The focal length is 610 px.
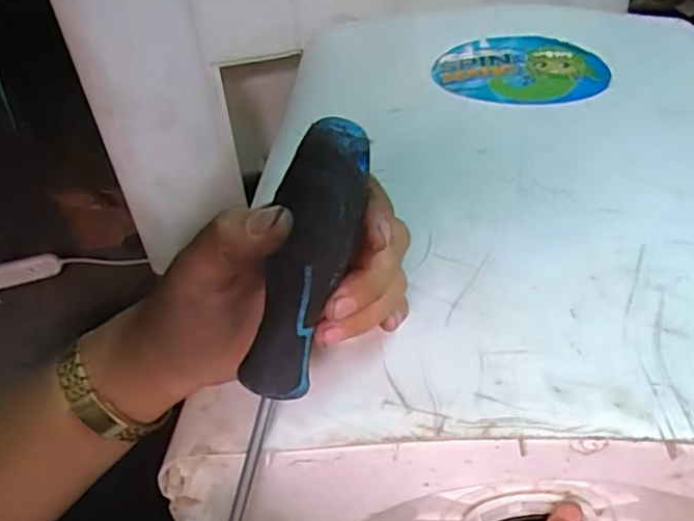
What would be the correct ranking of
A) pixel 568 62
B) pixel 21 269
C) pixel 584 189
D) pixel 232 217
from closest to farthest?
pixel 232 217
pixel 584 189
pixel 568 62
pixel 21 269

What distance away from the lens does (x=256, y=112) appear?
31.93 inches

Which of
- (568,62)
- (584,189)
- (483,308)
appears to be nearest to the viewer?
(483,308)

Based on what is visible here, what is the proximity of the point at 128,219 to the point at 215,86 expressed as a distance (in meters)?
0.621

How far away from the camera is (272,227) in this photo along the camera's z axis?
0.692 ft

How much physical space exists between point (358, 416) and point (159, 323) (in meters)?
0.092

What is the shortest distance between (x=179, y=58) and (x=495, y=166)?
0.465 m

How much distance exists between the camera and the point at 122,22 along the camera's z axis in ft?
2.193

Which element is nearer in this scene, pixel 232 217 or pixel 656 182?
pixel 232 217

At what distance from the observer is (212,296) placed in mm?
234

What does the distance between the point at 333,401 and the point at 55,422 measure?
0.131m

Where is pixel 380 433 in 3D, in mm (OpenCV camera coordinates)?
(14, 73, 255)

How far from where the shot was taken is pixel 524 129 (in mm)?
418

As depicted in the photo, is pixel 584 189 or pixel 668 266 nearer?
pixel 668 266

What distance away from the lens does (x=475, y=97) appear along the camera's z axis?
1.486 feet

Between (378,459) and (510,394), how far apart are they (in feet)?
0.232

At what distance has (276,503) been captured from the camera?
0.323 m

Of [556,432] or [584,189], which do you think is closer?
[556,432]

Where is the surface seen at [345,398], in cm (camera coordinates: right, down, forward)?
(0.0, 6.1, 27.1)

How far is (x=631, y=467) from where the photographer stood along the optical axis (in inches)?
10.60

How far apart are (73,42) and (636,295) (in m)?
0.594

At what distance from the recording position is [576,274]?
0.301m

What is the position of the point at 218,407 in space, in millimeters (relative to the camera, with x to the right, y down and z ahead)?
(-60, 69, 288)
